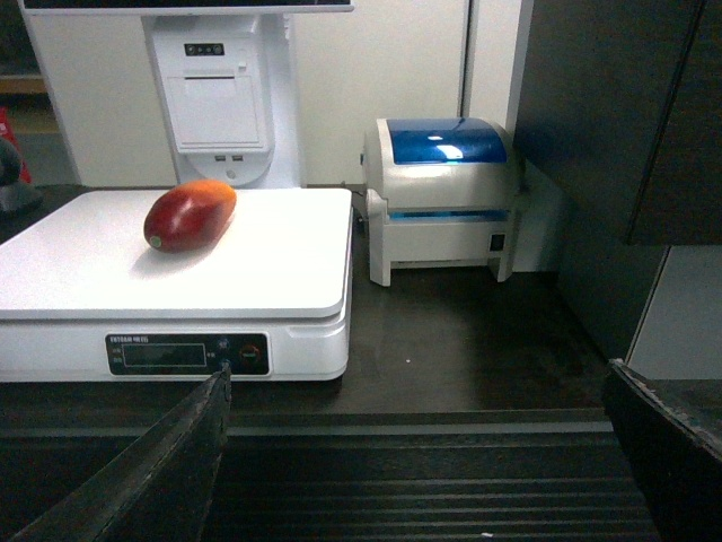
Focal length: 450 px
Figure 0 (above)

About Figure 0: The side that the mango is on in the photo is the left.
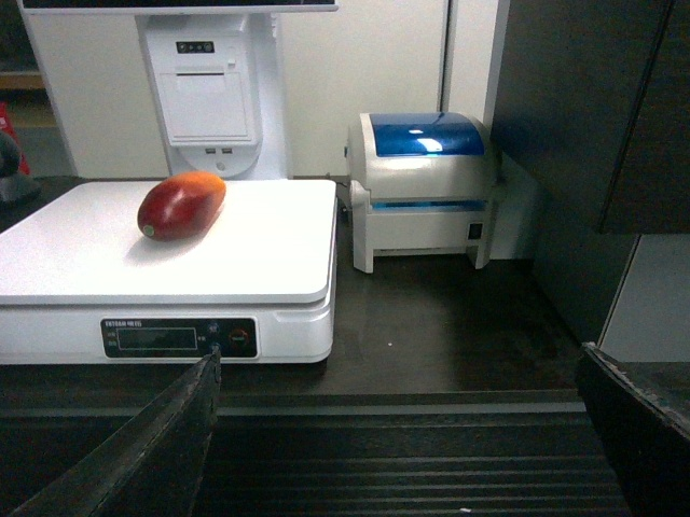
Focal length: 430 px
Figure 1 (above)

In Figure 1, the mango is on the left.
